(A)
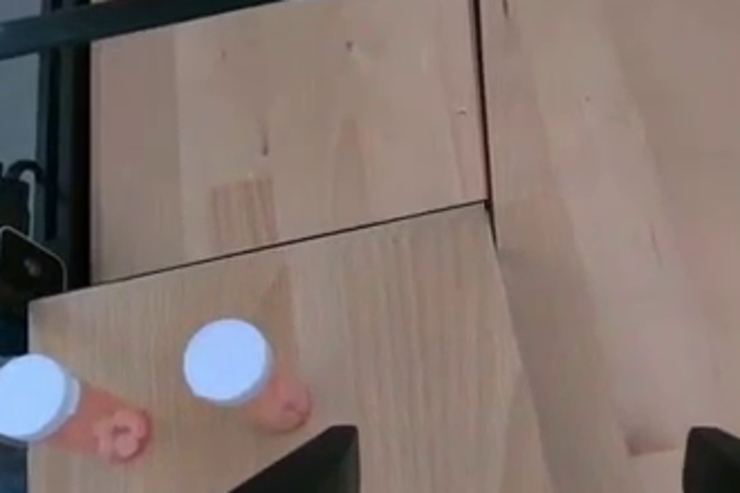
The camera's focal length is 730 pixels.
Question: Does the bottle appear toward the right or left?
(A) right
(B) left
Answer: (B)

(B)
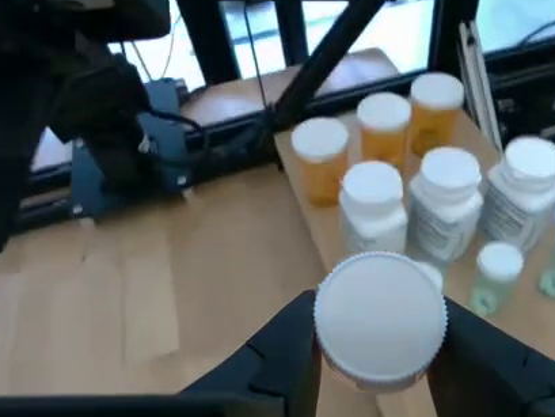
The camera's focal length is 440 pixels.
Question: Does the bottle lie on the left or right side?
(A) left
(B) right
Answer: (B)

